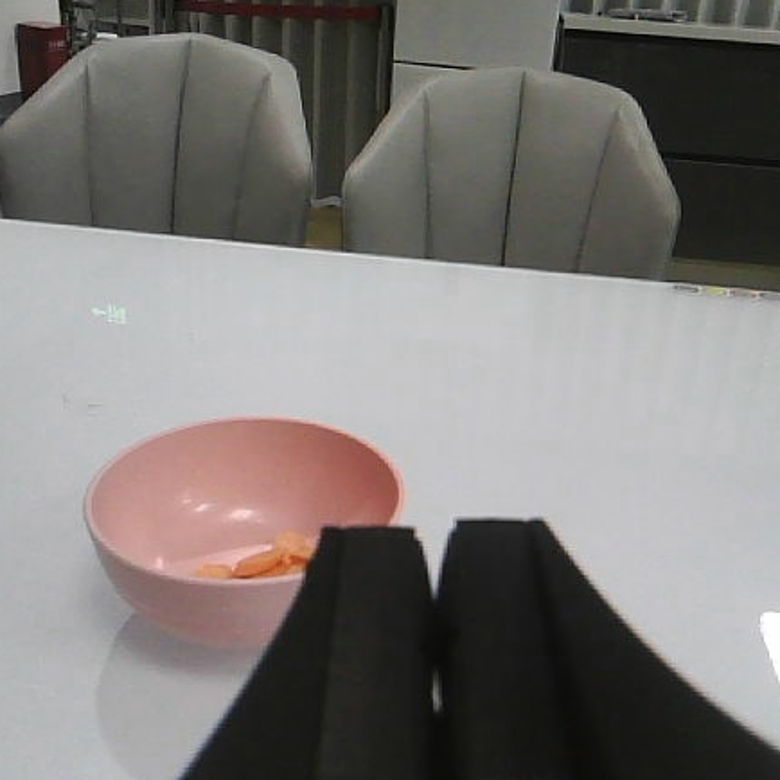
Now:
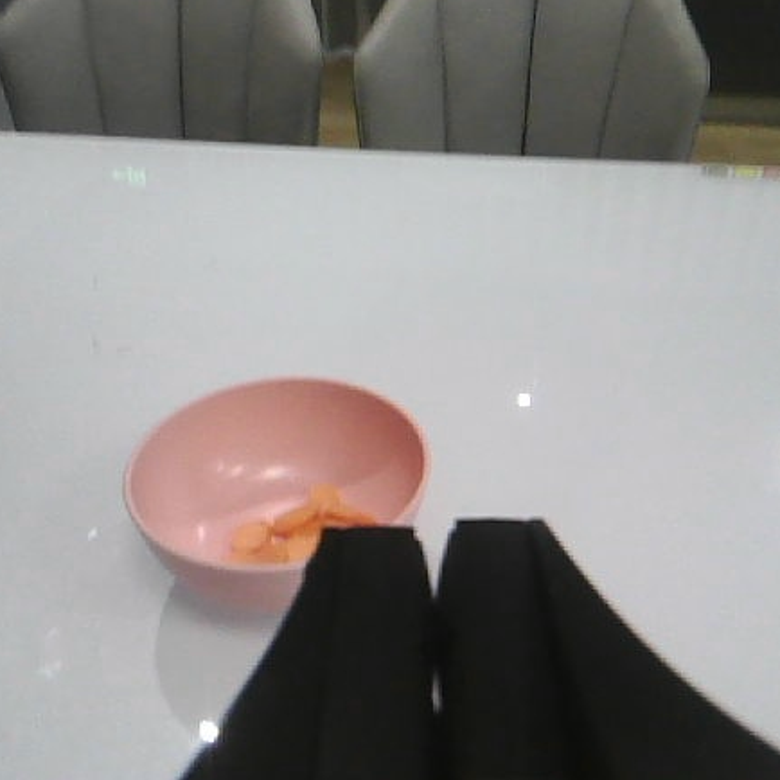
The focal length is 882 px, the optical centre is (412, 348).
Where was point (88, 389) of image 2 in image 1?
[54, 439]
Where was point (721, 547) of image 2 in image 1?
[702, 615]
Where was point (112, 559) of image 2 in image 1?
[61, 597]
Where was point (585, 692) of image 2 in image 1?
on the gripper
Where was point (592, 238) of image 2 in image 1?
[569, 336]
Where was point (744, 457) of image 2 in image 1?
[723, 534]
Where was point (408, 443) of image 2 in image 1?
[382, 485]
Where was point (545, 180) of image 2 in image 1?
[524, 286]
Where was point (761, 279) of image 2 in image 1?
[734, 380]
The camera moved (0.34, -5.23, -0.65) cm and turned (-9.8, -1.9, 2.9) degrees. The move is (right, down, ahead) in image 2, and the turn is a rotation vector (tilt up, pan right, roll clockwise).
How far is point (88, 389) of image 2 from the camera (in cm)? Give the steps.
Match in image 1: (54, 439)
Lens distortion: small
Corrected for the turn = (54, 439) rotated by (9.8, 1.9, -2.9) degrees = (90, 305)
Disparity in y = 305 - 389 = -84 px
Pixels from centre = 305 - 348 = -43 px
Depth = (focal length · move down - pixels from centre · move ahead) / disparity = (882 · (-5.23) - (-43) · (-0.65)) / (-84) = (-4612.86 - 27.95) / (-84) = -4640.81 / (-84) = 55.2 cm
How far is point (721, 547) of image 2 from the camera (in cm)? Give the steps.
Match in image 1: (702, 615)
Lens distortion: small
Corrected for the turn = (702, 615) rotated by (9.8, 1.9, -2.9) degrees = (733, 444)
Disparity in y = 444 - 547 = -103 px
Pixels from centre = 444 - 348 = 96 px
Depth = (focal length · move down - pixels from centre · move ahead) / disparity = (882 · (-5.23) - 96 · (-0.65)) / (-103) = (-4612.86 - (-62.4)) / (-103) = -4550.46 / (-103) = 44.2 cm
